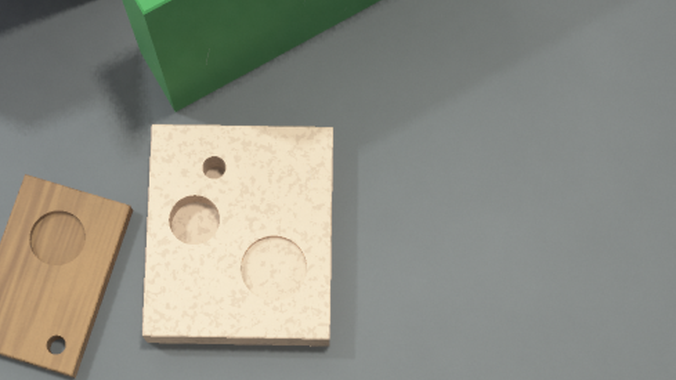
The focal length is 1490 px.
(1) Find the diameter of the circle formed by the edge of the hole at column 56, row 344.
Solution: 0.8 cm.
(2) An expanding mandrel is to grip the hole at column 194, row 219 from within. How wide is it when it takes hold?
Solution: 2.1 cm.
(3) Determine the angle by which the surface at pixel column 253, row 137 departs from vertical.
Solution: 90 degrees.
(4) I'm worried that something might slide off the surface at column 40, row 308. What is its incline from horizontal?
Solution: 0 degrees.
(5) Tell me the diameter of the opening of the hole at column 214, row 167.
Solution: 1.0 cm.
